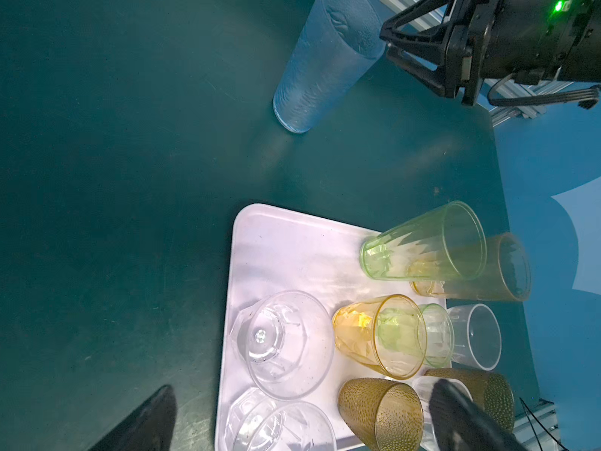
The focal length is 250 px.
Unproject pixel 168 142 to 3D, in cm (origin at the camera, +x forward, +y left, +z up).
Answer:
(28.4, 14.4, 8.2)

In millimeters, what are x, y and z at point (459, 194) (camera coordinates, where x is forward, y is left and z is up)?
(561, -351, 61)

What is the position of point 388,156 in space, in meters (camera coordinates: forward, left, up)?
(0.469, -0.160, 0.114)

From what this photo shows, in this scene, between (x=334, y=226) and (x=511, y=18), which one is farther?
(x=334, y=226)

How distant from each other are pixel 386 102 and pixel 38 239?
1.749 ft

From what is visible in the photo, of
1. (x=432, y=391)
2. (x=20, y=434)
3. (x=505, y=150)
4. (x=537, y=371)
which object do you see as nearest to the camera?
(x=432, y=391)

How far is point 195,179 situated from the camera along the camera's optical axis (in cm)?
28.8

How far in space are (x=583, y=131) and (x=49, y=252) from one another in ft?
3.193

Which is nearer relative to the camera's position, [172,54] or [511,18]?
[511,18]

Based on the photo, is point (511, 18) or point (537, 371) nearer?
point (511, 18)

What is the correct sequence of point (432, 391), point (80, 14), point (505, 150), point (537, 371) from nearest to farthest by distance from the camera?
point (432, 391), point (80, 14), point (537, 371), point (505, 150)

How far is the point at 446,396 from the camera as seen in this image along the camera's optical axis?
0.259ft

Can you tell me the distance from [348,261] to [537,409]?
61.3 cm

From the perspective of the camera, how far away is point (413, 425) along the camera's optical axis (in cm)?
25.8

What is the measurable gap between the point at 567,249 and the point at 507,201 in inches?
6.66

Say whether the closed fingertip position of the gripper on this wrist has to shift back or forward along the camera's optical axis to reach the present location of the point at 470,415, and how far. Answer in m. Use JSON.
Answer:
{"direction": "back", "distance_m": 0.020}

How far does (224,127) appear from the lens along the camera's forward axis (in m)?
0.322

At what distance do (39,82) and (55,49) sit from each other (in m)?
0.037

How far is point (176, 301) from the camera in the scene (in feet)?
0.815

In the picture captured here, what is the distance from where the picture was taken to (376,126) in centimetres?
47.0

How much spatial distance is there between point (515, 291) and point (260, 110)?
1.316 feet

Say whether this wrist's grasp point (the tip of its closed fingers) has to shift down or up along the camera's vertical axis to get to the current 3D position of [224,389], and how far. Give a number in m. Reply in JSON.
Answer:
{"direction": "down", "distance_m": 0.097}

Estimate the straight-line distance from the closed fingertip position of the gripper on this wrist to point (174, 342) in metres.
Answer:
0.199

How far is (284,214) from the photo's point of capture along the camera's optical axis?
12.96 inches

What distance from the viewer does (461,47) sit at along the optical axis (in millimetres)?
204

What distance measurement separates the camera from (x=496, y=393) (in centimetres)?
31.8

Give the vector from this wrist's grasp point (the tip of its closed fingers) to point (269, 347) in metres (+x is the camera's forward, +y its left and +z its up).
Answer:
(0.181, 0.035, -0.068)
